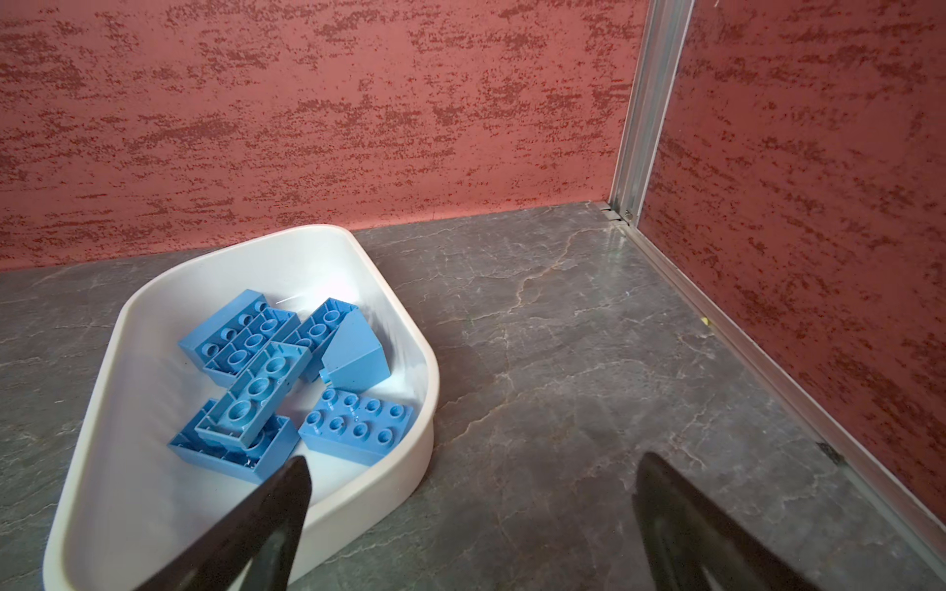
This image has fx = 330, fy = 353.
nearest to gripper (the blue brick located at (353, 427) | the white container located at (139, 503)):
the blue brick
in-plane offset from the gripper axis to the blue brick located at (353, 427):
0.065 m left, 0.069 m down
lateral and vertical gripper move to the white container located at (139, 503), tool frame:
0.156 m left, 0.072 m down
